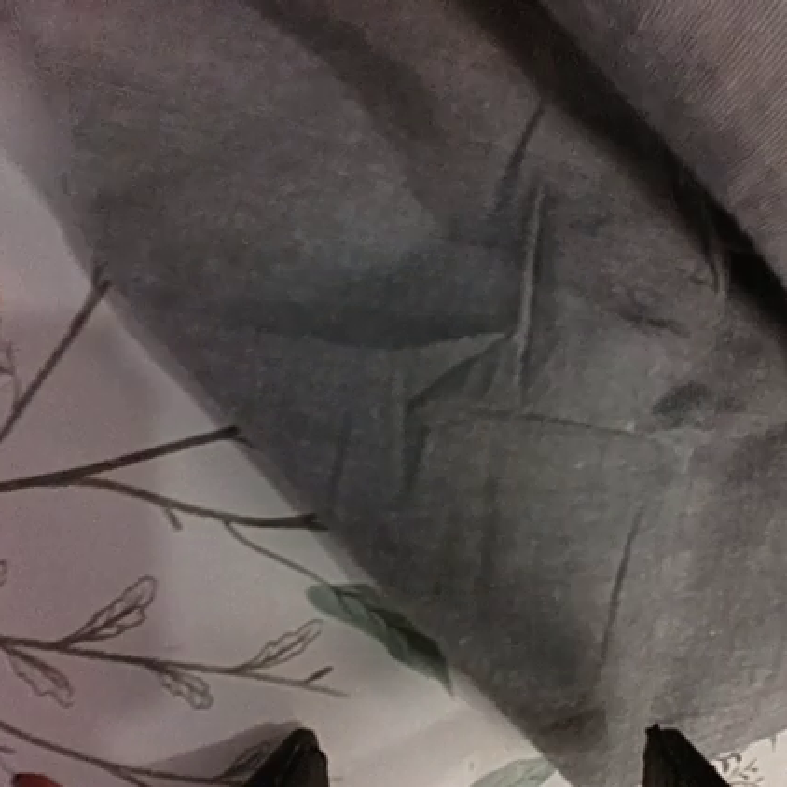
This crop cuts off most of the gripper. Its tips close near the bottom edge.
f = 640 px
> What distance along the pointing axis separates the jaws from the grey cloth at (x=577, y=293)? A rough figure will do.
~3 centimetres.
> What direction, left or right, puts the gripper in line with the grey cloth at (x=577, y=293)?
Right.
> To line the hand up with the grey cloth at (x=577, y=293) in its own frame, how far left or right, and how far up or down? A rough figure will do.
Right: 1 centimetre, up: 7 centimetres.
